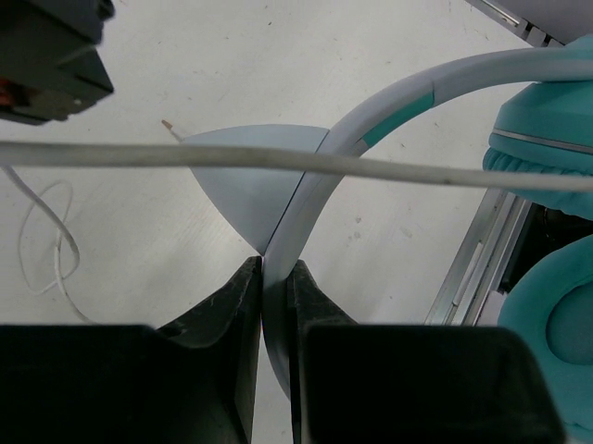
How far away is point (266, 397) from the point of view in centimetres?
31.3

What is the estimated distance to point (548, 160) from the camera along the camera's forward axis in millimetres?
116

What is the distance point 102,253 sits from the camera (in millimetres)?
314

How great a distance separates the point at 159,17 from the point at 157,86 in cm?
8.1

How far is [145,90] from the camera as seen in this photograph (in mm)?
354

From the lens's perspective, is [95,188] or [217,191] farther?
[95,188]

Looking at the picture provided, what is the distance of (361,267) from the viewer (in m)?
0.353

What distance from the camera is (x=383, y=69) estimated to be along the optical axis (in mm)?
409

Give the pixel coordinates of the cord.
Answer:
(185, 155)

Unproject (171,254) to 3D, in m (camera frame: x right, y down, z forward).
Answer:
(-0.105, 0.026, 0.325)

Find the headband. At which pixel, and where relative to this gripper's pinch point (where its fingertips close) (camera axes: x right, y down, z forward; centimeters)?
[398, 102], offset (3.8, -5.4, -4.0)

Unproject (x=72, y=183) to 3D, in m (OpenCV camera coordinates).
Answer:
(-0.194, -0.038, 0.322)

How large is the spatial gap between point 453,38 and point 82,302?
0.493 meters

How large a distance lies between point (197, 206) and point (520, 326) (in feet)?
0.872

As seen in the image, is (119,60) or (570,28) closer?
(119,60)

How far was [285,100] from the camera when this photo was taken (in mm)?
378

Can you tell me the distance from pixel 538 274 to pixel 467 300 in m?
0.215

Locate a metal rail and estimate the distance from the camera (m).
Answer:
(473, 268), 0.376 m

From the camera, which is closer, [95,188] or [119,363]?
[119,363]

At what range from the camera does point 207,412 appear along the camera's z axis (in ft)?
0.202
